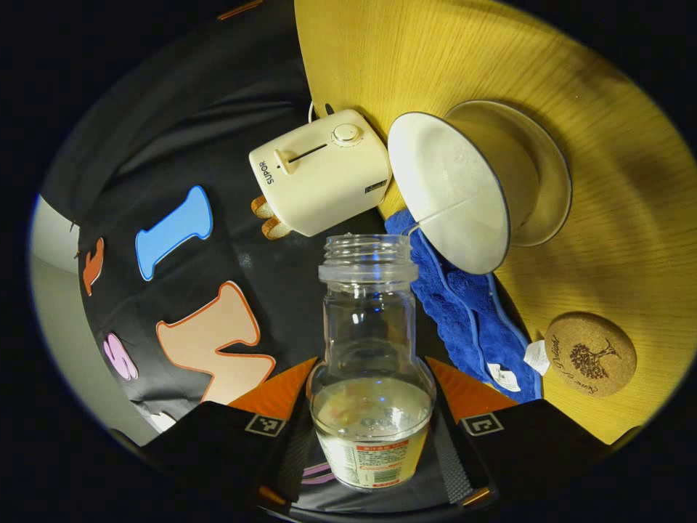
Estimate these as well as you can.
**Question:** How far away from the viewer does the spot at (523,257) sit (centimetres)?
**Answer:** around 13.7 centimeters

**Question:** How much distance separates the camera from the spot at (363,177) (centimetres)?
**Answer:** around 23.8 centimeters

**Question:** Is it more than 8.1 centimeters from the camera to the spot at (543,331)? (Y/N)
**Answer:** Y

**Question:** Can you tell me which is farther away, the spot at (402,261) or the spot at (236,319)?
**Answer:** the spot at (236,319)

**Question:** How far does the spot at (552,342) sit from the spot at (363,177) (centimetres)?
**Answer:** around 25.8 centimeters

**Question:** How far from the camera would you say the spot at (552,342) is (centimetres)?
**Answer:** around 11.9 centimeters

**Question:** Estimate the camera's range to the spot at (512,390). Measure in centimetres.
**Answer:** around 19.4 centimeters

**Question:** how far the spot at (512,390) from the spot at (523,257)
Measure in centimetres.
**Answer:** around 21.2 centimeters

